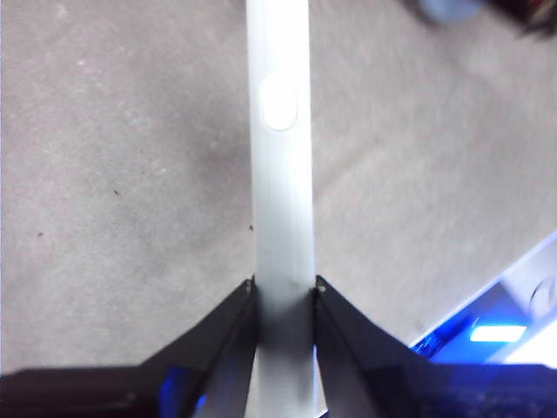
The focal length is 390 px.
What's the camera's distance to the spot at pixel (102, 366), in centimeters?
The spot at pixel (102, 366) sits 32.2cm from the camera.

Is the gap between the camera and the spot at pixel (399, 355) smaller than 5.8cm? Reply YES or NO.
NO.

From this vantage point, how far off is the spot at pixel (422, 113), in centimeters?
In this image, the depth of the spot at pixel (422, 113) is roughly 36.2cm.

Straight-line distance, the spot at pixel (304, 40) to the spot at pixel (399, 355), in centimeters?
The spot at pixel (399, 355) lies at a distance from the spot at pixel (304, 40) of about 8.6cm.

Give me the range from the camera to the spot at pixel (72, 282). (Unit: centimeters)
Measured from the camera, the spot at pixel (72, 282) is 33.7cm away.

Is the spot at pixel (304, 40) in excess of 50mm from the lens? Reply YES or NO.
YES.

